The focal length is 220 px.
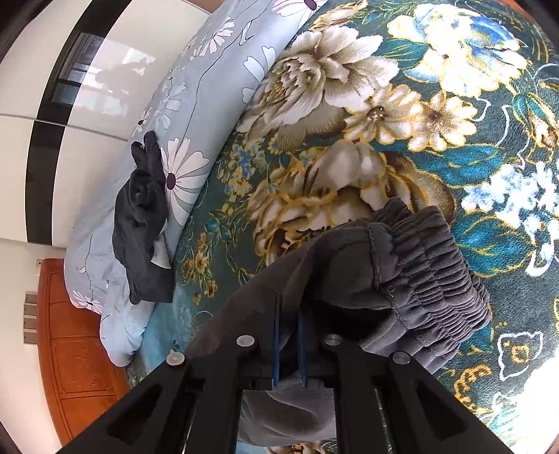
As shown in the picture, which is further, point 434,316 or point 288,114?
point 288,114

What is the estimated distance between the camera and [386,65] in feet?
0.633

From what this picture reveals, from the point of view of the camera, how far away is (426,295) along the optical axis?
9.7 cm

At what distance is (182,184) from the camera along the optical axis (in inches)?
14.95

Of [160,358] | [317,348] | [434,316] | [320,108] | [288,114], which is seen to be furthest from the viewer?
[160,358]

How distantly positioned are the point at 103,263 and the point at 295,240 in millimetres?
928

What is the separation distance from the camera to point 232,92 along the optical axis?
32.2 centimetres

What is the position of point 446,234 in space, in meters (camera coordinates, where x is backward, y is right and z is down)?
(-0.094, 0.088, 0.003)

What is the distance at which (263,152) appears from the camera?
30.8cm

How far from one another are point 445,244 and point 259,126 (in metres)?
0.307

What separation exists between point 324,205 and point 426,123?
0.141m

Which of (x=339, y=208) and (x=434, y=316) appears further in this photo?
(x=339, y=208)

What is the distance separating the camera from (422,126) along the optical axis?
16.8 centimetres

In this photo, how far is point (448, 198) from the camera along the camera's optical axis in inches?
5.88

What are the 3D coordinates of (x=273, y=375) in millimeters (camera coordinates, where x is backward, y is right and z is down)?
(-64, -2, 50)

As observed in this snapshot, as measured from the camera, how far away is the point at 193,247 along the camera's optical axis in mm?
401

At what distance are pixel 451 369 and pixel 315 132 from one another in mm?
290

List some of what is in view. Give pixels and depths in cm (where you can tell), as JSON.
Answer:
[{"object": "wooden bed panel", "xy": [75, 354]}, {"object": "elastic waistband", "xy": [425, 273], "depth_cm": 9.7}]
